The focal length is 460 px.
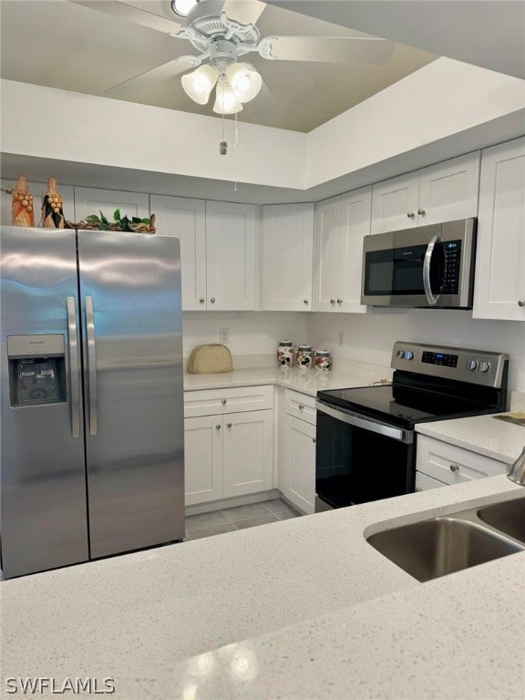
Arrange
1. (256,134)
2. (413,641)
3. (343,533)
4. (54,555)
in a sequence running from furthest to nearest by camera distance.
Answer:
(256,134), (54,555), (343,533), (413,641)

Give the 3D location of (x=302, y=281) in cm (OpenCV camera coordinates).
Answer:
(29, -50, 340)

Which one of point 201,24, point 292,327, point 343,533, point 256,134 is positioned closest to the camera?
point 343,533

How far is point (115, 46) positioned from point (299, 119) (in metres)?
1.22

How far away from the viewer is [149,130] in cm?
252

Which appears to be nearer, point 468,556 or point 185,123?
point 468,556

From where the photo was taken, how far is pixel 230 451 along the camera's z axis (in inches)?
122

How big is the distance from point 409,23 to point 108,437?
2.14 m

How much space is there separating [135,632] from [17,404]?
1814 mm

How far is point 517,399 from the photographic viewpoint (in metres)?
2.22

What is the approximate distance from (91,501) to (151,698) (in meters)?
2.07

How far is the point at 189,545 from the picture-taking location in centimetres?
103

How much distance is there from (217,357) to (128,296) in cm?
117

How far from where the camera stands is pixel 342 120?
260cm

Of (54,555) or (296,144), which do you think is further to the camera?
(296,144)

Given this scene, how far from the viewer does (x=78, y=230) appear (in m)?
2.31

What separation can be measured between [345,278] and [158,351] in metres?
1.32

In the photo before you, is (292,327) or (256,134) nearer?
(256,134)

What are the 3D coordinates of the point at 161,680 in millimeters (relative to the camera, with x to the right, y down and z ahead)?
(-121, 397, 559)

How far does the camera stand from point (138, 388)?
2.47 m

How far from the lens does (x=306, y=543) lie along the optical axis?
1007mm

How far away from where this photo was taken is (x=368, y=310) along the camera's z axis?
2.86 meters

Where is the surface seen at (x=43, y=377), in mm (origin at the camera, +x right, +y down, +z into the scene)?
(-1088, 138, 2309)
